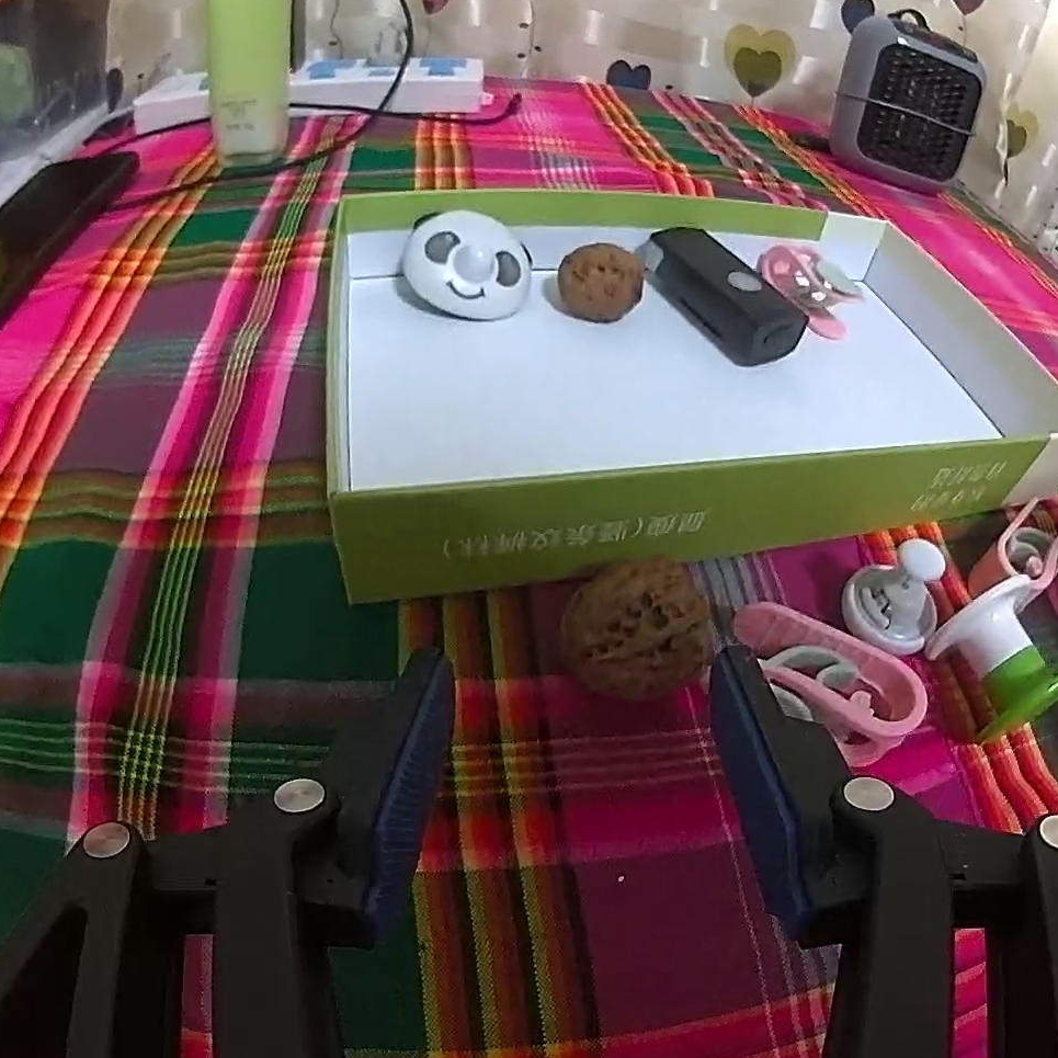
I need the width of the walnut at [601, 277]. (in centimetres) 3.0 cm
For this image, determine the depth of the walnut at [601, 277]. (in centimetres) 21.9 cm
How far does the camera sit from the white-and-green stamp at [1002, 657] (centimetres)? 13.5 cm
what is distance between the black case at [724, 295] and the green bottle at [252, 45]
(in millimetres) 277 mm
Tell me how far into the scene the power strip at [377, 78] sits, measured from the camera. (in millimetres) 372 mm
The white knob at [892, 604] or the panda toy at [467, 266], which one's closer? the white knob
